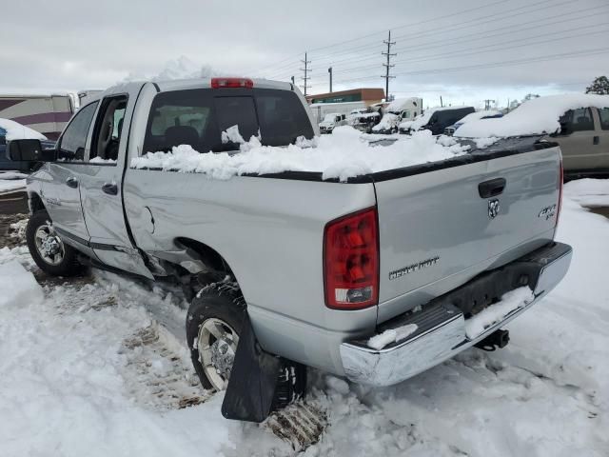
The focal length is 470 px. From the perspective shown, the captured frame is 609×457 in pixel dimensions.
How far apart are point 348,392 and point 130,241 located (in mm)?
1861

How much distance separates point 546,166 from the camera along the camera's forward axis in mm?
2889

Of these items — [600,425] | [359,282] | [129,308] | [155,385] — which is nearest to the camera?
[359,282]

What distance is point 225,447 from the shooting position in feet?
7.97

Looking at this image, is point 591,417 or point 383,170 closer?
point 383,170

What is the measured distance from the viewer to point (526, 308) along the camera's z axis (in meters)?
2.78

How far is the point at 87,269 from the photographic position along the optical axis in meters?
5.44

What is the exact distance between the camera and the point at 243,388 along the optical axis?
2400 millimetres

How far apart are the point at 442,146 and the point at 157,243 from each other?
203 cm

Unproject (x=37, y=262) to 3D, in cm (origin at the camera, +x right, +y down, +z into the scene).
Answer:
(-306, 39, 534)

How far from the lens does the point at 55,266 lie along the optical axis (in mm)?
5145

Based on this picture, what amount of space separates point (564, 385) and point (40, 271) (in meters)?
5.47

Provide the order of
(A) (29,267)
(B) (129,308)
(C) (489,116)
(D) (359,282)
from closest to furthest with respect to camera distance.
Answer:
(D) (359,282) < (B) (129,308) < (A) (29,267) < (C) (489,116)

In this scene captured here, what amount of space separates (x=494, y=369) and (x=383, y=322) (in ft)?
4.50

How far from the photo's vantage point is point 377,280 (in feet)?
6.60

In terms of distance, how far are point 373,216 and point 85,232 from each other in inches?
120

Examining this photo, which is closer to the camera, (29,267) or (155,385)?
(155,385)

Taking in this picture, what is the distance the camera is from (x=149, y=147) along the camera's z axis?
332 centimetres

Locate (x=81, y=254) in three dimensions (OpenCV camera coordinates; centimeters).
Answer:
(-235, 28, 490)

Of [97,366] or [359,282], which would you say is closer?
[359,282]

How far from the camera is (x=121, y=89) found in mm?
3648

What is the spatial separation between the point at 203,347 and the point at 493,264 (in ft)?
5.94

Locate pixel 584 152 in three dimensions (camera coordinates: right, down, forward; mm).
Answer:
(5895, -1591, 9797)
